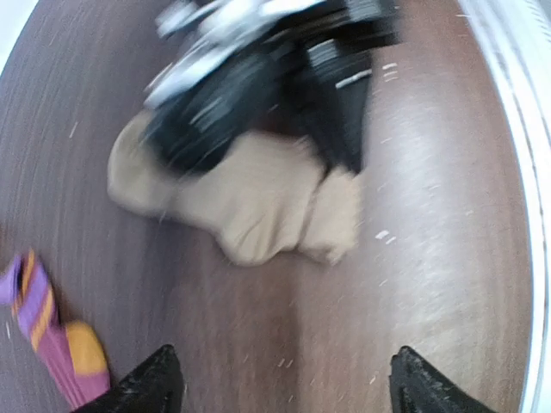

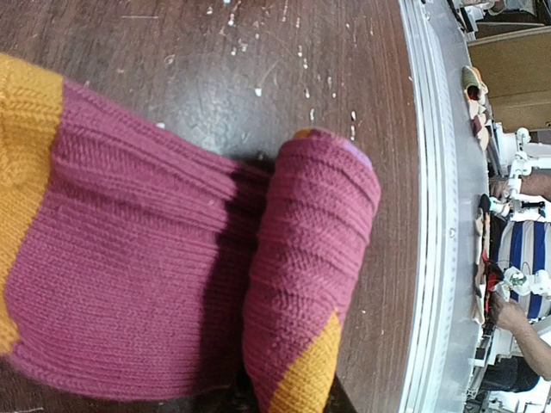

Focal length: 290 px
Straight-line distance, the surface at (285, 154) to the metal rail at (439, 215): 0.229 m.
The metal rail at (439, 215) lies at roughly 0.252 m from the camera.
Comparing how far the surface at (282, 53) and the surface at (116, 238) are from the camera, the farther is the surface at (282, 53).
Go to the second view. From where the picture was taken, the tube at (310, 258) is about 0.069 m away.
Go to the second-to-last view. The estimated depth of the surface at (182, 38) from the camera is 0.243 m.
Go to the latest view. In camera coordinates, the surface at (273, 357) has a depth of 0.063 m.
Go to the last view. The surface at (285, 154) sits 0.080 m from the camera.
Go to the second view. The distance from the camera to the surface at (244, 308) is 0.073 m.
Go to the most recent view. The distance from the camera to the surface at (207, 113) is 0.085 m.
